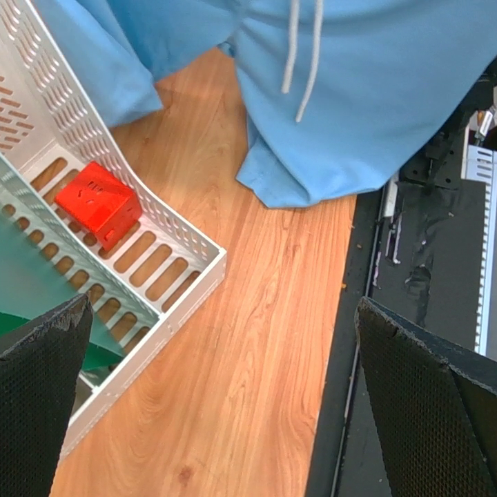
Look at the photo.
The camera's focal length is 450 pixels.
Find the left/right offset of the file rack seen at column 36, row 155 relative to the tips of the gripper. Reply in plain English.
The left-right offset of the file rack seen at column 36, row 155 with respect to the end effector is 0.219 m to the left.
Tell me how much farther the gripper must advance to line up with the file rack seen at column 36, row 155. Reply in plain English.
Depth-wise, along the approach, the file rack seen at column 36, row 155 lies in front of the fingers by 0.333 m.
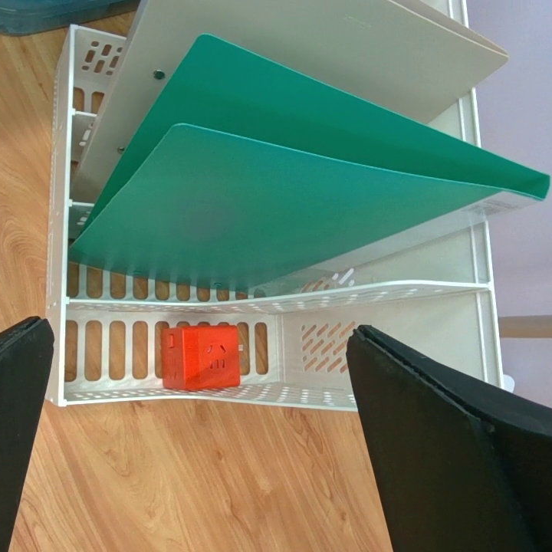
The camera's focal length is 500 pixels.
Find the left/right offset of the file rack seen at column 100, row 346 relative to the tips of the gripper. Reply in plain English.
The left-right offset of the file rack seen at column 100, row 346 with respect to the end effector is 0.102 m to the left.
Tell me how much farther the gripper must advance to line up with the file rack seen at column 100, row 346. Reply in plain English.
Depth-wise, along the approach, the file rack seen at column 100, row 346 lies in front of the fingers by 0.173 m.
